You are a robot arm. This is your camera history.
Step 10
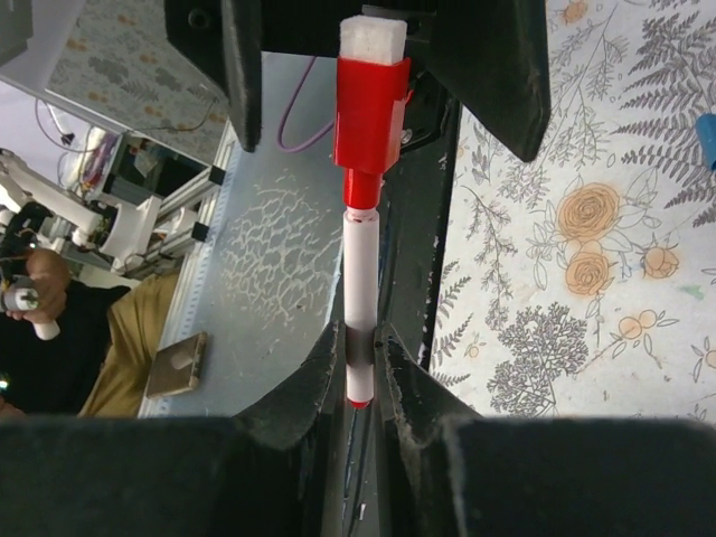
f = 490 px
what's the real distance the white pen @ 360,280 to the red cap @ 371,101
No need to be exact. Around 5cm.
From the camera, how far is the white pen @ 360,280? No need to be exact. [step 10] Looks like 13cm.
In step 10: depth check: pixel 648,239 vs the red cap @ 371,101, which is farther The farther one is pixel 648,239.
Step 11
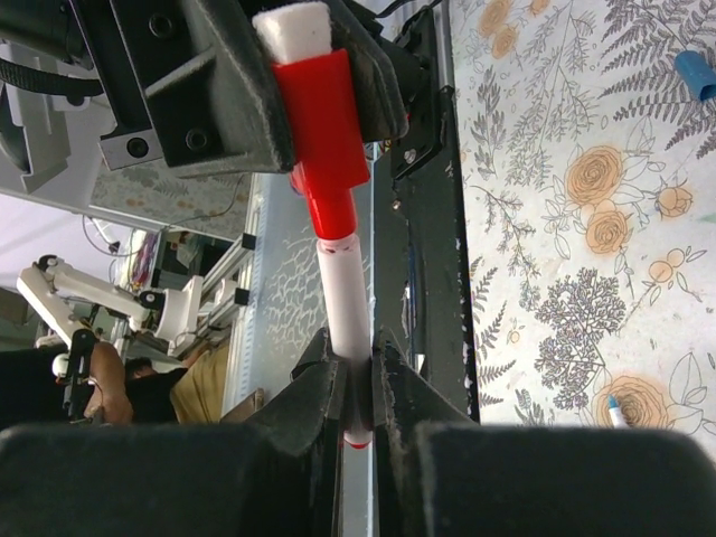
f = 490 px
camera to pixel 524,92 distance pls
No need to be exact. Maybe 38cm.
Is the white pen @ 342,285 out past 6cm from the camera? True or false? True.
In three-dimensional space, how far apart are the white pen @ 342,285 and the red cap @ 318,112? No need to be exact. I'd say 3cm.
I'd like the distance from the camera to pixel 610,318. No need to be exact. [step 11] Around 27cm.
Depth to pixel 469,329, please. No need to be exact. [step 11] Roughly 37cm.
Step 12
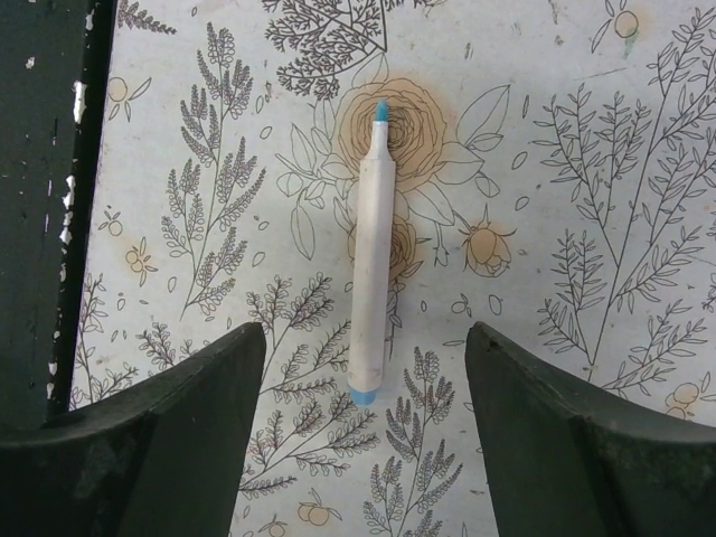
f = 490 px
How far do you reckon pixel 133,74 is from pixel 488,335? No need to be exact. My estimate is 16cm.
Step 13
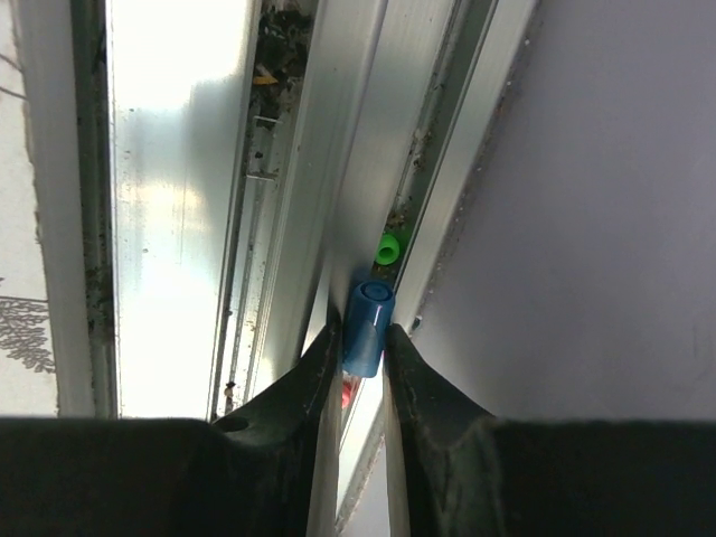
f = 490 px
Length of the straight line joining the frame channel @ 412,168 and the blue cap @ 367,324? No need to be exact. Just about 4cm.
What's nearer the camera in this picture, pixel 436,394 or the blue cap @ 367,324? Pixel 436,394 is nearer the lens.
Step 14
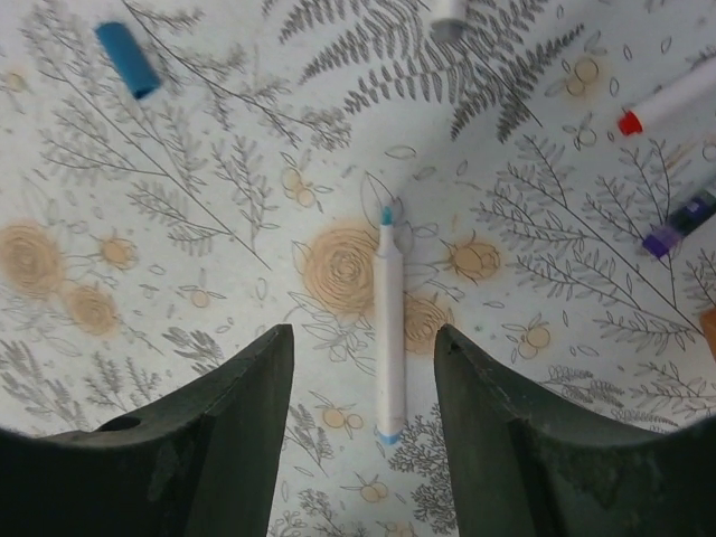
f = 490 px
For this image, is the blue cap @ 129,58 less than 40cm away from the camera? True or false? True.
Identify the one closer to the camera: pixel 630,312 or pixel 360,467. Pixel 630,312 is closer.
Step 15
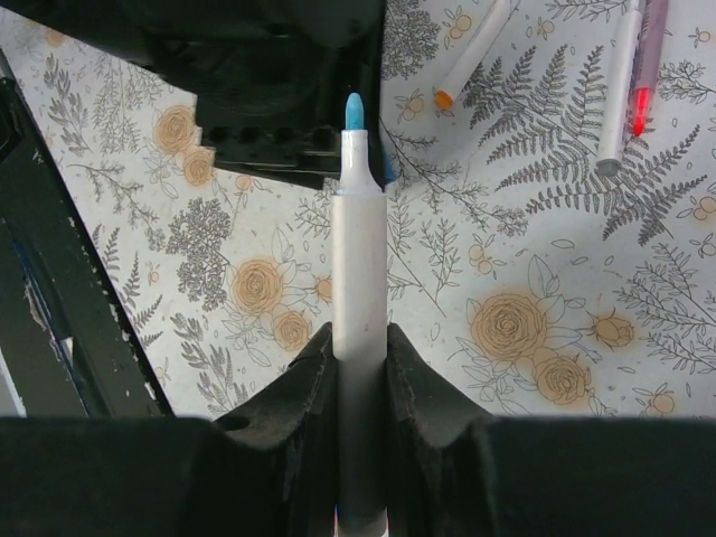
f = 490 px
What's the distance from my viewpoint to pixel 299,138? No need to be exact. Depth: 21cm.
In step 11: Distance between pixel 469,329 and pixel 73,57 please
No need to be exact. Straight line: 30cm.
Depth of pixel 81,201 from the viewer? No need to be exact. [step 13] Pixel 81,201 sits about 8cm away.
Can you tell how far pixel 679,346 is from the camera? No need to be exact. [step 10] I'd say 24cm.
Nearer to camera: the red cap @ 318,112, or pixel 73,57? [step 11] It's the red cap @ 318,112.
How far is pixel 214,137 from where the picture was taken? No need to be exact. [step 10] Estimated at 228cm.
